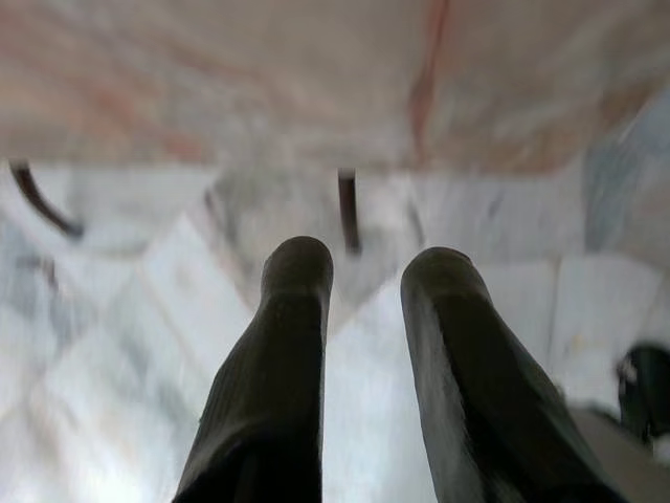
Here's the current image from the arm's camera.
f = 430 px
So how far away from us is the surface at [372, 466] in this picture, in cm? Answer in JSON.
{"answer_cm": 64.1}
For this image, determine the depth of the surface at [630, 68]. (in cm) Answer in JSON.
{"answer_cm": 23.9}
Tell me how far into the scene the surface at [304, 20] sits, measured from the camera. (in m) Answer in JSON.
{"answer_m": 0.214}
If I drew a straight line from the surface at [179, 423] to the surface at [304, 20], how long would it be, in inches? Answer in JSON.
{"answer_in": 25.8}
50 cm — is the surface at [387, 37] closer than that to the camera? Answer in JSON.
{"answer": true}
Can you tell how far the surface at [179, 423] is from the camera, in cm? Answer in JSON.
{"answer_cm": 67.7}
